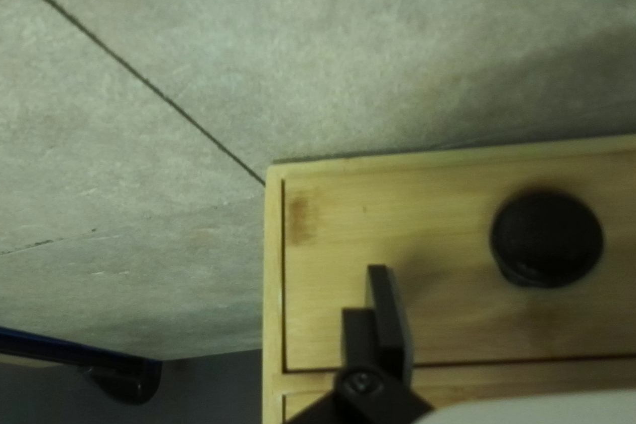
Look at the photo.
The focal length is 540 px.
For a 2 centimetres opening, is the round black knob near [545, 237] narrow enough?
Nope

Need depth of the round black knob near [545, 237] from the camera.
About 16.9 centimetres

